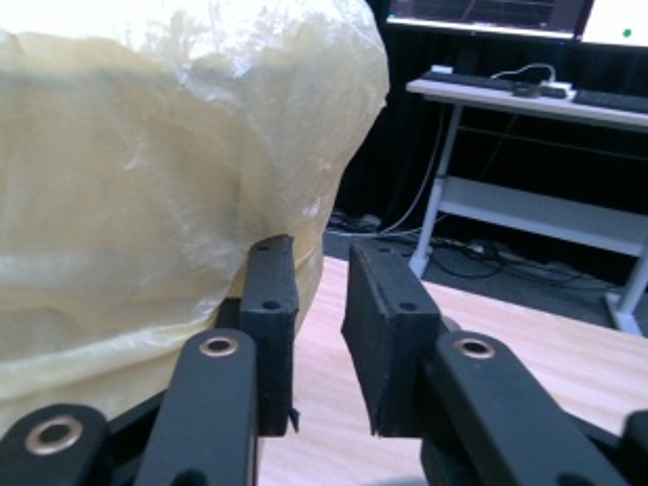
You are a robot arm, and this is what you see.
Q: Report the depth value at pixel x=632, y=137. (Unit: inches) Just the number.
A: 63.3
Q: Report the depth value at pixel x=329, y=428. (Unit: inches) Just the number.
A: 13.0
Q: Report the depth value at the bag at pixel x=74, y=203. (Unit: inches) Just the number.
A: 3.4
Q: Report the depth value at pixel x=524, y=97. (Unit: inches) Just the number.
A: 53.9
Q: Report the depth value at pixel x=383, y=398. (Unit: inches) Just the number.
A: 3.2
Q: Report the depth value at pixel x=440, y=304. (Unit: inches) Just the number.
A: 19.7
